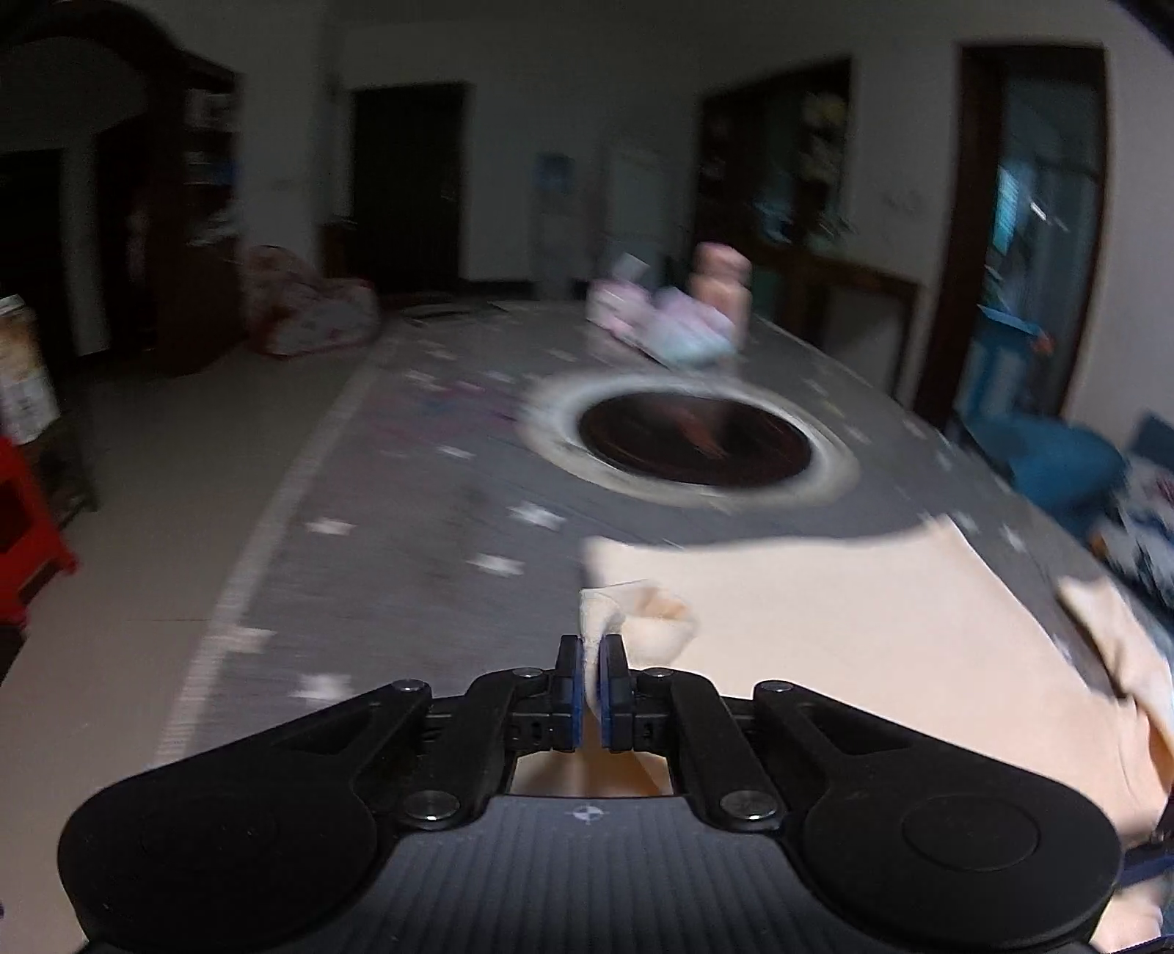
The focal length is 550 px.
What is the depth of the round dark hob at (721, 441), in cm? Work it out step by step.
Physical size ~ 22.2 cm
Edge pixels: (579, 426), (811, 452)
Size in pixels = sqrt((811 - 579)**2 + (452 - 426)**2) = 233 px
Distance from the camera = focal length * physical size / size in pixels = 550 * 22.2 / 233 = 52.4 cm
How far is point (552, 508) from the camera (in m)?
0.37
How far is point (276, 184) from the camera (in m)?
2.87
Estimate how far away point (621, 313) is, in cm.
80.1
